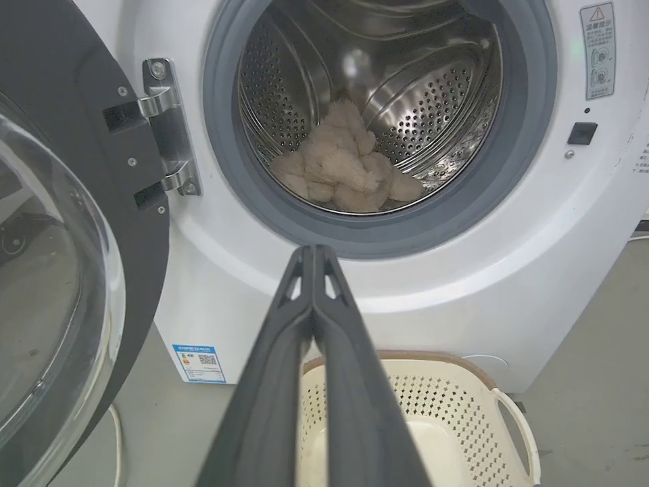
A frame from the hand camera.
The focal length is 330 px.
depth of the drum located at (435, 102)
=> about 67.2 centimetres
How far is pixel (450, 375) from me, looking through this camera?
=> about 50.2 centimetres
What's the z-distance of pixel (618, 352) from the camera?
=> about 66.5 centimetres
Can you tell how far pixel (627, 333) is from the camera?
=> about 69.9 centimetres
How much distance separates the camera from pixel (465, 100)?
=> about 67.0 centimetres
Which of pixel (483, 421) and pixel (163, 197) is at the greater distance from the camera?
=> pixel (483, 421)
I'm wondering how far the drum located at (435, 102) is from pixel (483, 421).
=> about 58.2 centimetres
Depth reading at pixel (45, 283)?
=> about 25.7 centimetres
